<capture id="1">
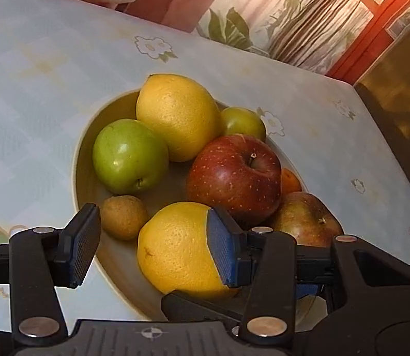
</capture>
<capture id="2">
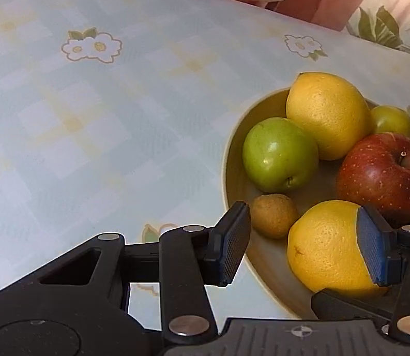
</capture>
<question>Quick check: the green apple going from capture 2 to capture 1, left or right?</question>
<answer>Left</answer>
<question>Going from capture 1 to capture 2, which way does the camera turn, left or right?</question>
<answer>Left</answer>
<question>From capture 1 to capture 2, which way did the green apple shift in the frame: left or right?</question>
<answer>Right</answer>
